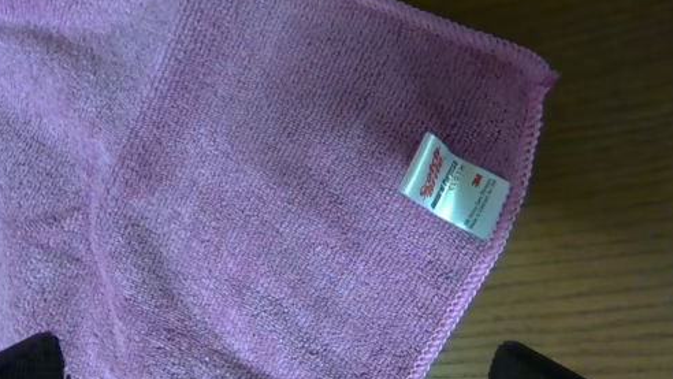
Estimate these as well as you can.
Compute the real length of the small white label at x=449, y=185. [centimetres] No need to be exact.
Answer:
3 centimeters.
Am I right that the small white label at x=449, y=185 is wider than 4 centimeters?
Answer:
No.
Find the distance between the lavender cloth at x=133, y=132 and the camera. [centimetres] No need to be exact.
Answer:
18 centimeters.
